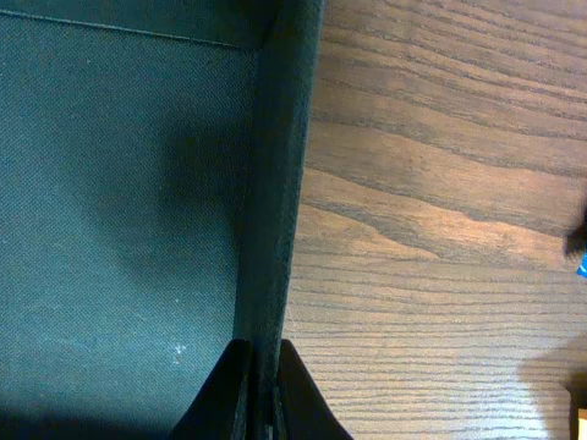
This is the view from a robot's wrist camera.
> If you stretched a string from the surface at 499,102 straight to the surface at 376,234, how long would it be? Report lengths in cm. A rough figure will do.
9 cm
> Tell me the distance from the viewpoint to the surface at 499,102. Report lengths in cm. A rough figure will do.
19 cm
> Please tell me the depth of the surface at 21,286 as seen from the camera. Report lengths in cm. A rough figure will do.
13 cm
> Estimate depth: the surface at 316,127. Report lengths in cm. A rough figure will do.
17 cm
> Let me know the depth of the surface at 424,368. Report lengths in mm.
193 mm
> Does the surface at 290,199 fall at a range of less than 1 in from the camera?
no
